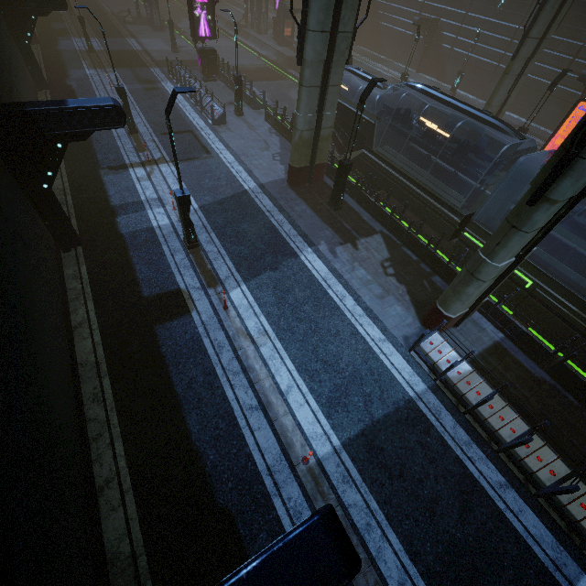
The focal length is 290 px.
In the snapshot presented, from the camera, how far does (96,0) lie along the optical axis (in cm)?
4212

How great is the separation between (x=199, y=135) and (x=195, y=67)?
1454 centimetres

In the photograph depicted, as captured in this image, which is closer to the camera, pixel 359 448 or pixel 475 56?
pixel 359 448

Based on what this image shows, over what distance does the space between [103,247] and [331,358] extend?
32.9ft

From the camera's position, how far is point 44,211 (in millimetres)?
10031

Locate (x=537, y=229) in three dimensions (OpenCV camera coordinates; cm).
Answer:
(623, -162, 745)

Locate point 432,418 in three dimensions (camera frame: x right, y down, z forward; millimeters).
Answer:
(4222, 3807, 8859)

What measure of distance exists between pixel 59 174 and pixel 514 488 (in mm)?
21926

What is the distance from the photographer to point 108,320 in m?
9.74

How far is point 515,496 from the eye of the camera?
306 inches

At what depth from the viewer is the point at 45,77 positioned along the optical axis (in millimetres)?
22219

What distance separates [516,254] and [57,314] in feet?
45.0

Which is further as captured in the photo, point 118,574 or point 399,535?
point 399,535

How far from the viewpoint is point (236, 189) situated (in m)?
15.5

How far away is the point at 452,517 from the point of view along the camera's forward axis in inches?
288

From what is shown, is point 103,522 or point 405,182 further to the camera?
point 405,182

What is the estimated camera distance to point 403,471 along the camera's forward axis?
25.8ft

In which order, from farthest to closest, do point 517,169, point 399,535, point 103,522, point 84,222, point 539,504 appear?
point 84,222 > point 517,169 > point 539,504 > point 399,535 > point 103,522

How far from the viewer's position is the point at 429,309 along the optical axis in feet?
34.9

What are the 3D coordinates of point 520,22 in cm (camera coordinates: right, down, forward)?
(2094, -2490, 2697)

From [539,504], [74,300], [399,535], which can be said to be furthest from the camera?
[74,300]

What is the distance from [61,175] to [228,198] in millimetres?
8293

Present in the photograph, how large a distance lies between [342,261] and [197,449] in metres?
8.88
